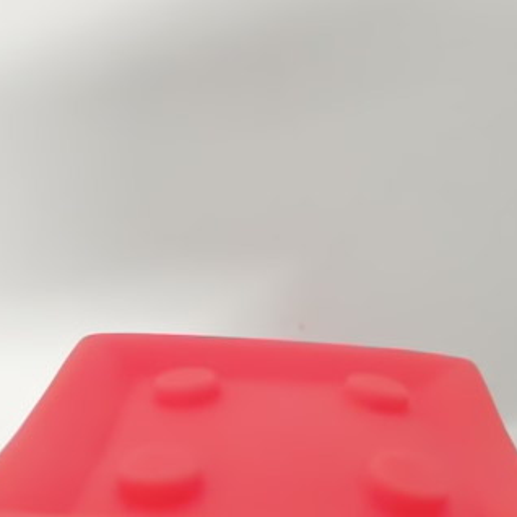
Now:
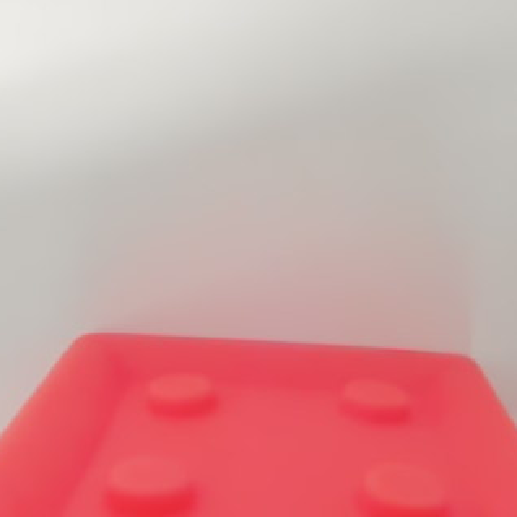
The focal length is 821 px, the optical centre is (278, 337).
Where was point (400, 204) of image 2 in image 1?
[363, 159]
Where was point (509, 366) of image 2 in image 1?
[438, 270]
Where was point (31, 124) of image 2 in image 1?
[122, 106]
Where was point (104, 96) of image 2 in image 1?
[170, 88]
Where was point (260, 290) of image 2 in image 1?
[271, 217]
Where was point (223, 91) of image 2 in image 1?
[247, 85]
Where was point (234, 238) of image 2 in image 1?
[254, 182]
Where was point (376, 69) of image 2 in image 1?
[347, 70]
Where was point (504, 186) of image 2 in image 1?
[431, 147]
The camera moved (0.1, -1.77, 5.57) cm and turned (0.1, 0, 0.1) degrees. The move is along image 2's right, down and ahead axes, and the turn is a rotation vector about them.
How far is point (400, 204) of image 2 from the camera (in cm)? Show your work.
In image 1: (363, 159)
Lens distortion: small
Corrected for the turn = (363, 159) rotated by (-0.1, 0, -0.1) degrees = (363, 160)
Parallax in y = 160 - 204 = -44 px
Pixels from centre = 160 - 337 = -177 px
Depth = (focal length × move down - pixels from centre × move ahead) / parallax = (821 × (-1.77) - (-177) × 5.57) / (-44) = (-1453.17 - (-985.89)) / (-44) = -467.28 / (-44) = 10.6 cm
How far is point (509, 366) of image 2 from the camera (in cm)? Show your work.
In image 1: (438, 270)
Lens distortion: small
Corrected for the turn = (438, 270) rotated by (-0.1, 0, -0.1) degrees = (438, 271)
Parallax in y = 271 - 366 = -95 px
Pixels from centre = 271 - 337 = -66 px
Depth = (focal length × move down - pixels from centre × move ahead) / parallax = (821 × (-1.77) - (-66) × 5.57) / (-95) = (-1453.17 - (-367.62)) / (-95) = -1085.55 / (-95) = 11.4 cm
